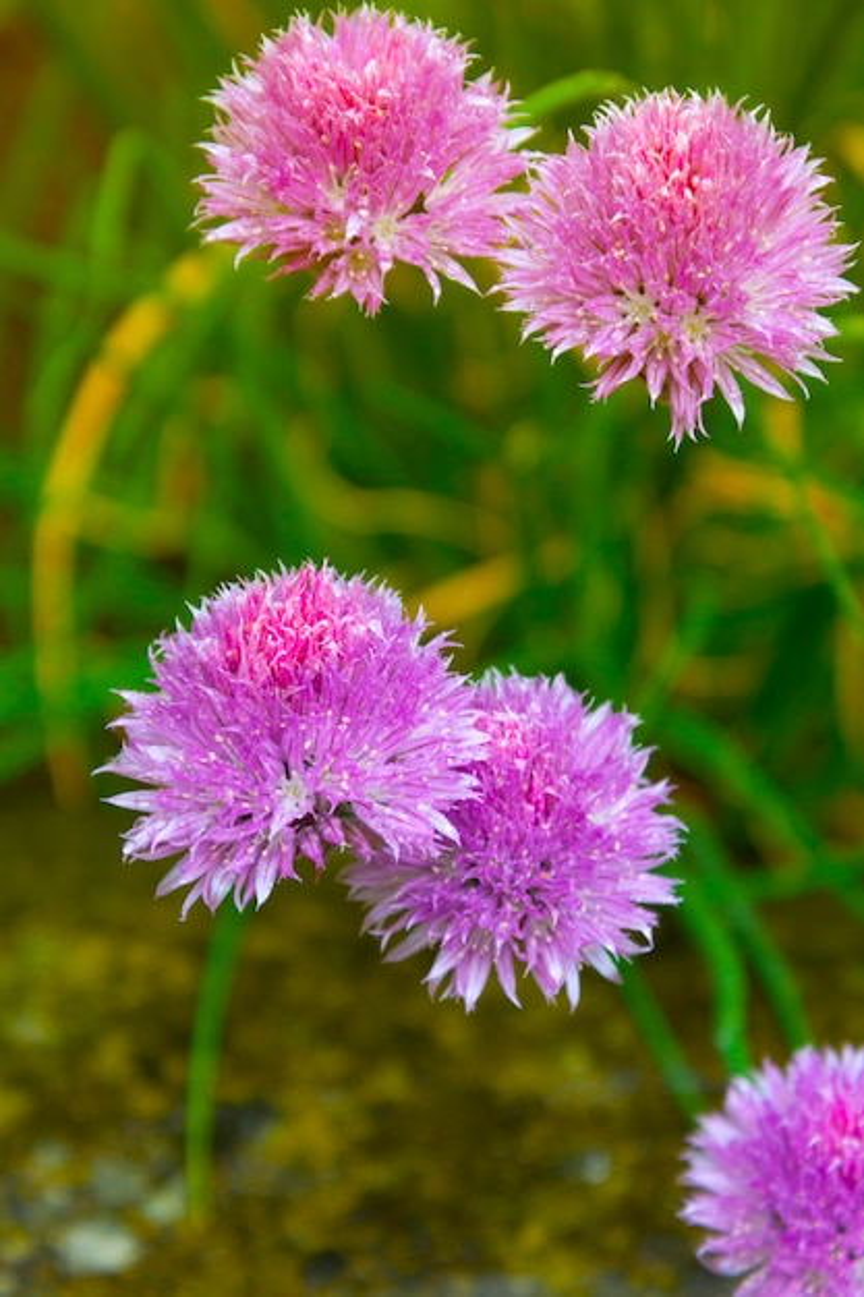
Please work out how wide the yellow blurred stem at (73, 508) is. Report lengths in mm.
6 millimetres.
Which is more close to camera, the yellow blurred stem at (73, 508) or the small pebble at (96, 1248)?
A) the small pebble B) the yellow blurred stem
A)
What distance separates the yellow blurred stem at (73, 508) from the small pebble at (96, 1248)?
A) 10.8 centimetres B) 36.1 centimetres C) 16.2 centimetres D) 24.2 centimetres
A)
